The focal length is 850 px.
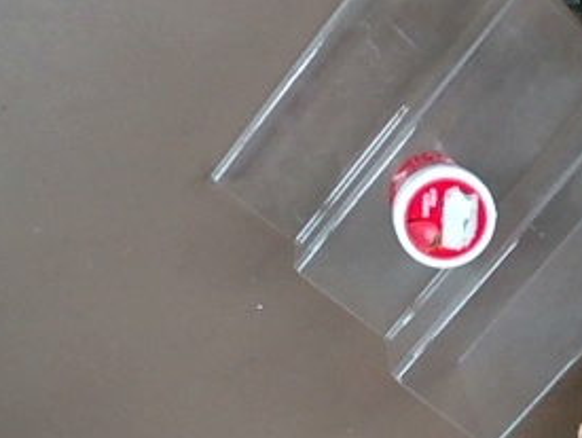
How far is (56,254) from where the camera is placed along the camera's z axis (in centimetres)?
61.1

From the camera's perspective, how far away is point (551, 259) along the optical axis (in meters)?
0.569

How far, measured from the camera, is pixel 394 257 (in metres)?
0.584

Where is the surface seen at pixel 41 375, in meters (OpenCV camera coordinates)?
(-0.181, 0.115, 0.633)

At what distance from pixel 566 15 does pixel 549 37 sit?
1.7 centimetres

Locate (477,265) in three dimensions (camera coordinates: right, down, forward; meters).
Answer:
(0.124, 0.031, 0.552)

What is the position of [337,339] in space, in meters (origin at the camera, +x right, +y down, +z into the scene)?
(0.035, 0.089, 0.616)

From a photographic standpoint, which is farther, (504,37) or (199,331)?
(199,331)

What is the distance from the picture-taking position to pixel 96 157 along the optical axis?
0.595 m

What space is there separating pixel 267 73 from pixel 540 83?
0.614ft

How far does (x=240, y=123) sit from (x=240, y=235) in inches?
3.12

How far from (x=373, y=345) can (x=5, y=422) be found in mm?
277

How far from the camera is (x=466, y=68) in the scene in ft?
1.849

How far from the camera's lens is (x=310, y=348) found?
0.618m

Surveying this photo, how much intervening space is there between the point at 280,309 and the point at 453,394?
13.9 cm

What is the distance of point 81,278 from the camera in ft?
2.015

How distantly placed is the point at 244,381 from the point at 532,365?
0.702ft

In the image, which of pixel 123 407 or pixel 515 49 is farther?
pixel 123 407

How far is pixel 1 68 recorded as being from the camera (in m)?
0.585

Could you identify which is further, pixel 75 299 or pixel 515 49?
pixel 75 299

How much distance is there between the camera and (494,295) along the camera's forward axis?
23.17 inches
